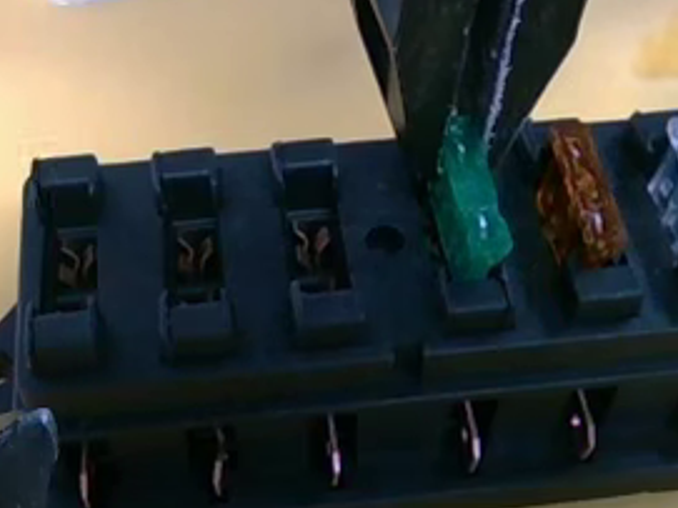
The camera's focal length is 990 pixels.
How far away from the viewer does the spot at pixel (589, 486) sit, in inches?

6 inches

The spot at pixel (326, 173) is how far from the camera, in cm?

14 centimeters

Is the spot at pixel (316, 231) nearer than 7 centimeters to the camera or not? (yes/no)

no

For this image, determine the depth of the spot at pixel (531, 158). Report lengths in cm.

14 centimeters

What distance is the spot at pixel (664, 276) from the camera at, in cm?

13 centimeters

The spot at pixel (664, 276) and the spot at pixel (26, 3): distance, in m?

0.14 meters

